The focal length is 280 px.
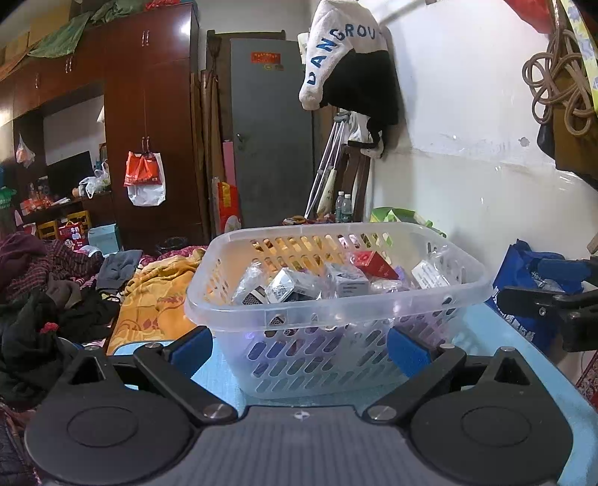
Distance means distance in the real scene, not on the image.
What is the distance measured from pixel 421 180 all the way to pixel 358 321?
107.4 centimetres

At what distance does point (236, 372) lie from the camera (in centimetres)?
24.9

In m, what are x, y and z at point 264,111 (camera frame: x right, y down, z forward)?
(-0.317, -1.377, 2.224)

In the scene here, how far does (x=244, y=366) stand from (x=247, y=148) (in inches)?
95.35

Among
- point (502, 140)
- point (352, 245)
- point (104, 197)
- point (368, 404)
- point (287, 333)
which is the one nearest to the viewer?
point (287, 333)

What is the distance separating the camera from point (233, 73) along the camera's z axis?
6.530 feet

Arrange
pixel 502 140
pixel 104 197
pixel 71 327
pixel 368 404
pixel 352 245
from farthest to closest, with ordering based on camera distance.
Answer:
pixel 104 197 > pixel 71 327 > pixel 502 140 > pixel 352 245 > pixel 368 404

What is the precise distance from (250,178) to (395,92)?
1653mm

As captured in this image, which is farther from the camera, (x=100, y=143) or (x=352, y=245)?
(x=100, y=143)

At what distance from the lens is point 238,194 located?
2466 mm

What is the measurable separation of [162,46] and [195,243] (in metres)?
1.749

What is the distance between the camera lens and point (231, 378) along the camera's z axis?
0.289m

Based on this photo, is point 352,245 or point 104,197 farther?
point 104,197

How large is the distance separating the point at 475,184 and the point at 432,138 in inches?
11.32

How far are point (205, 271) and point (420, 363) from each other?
0.212 meters

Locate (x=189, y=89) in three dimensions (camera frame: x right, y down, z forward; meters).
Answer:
(-0.858, -1.365, 1.740)

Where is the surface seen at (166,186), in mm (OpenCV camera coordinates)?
(-1069, -635, 2011)

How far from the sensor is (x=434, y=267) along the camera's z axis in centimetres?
29.8

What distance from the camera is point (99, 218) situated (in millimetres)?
1931

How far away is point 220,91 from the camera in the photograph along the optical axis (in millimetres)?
2154

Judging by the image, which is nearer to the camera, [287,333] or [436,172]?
[287,333]

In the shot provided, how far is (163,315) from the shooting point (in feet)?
2.607

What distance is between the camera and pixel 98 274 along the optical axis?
1098 millimetres
